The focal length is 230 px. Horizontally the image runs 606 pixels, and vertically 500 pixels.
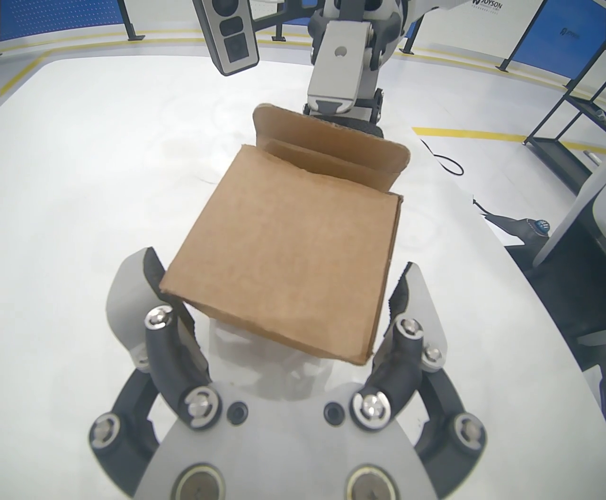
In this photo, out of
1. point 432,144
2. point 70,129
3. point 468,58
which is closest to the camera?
point 70,129

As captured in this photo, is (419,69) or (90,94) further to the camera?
(419,69)

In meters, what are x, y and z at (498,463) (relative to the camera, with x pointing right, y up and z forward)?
(0.131, -0.131, 0.123)

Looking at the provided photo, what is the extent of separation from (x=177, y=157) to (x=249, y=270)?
0.695ft

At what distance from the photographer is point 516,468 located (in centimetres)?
12.1

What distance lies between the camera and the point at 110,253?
0.558 feet

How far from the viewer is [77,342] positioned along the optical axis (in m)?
0.135

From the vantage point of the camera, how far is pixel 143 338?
0.076 m

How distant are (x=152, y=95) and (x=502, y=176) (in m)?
1.871

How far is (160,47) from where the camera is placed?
1941 millimetres

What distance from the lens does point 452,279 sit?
19.9 cm

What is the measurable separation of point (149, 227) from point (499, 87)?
3.757m

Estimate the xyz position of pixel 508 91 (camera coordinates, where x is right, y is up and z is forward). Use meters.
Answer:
(2.476, 1.845, 2.305)

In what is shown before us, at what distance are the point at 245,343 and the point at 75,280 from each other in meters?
0.132

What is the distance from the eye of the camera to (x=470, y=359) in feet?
0.524

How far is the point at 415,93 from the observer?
1842 mm

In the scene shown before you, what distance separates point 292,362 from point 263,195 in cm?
10.6

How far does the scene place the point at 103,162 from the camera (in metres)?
0.223

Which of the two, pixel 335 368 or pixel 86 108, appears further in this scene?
pixel 86 108

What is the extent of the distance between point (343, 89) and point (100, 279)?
0.635ft

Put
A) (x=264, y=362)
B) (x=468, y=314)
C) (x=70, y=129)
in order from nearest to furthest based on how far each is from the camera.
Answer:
(x=264, y=362) → (x=468, y=314) → (x=70, y=129)

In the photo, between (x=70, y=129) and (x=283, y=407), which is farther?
(x=70, y=129)

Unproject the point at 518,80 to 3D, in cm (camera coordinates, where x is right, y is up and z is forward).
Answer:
(304.7, 232.2, 266.7)
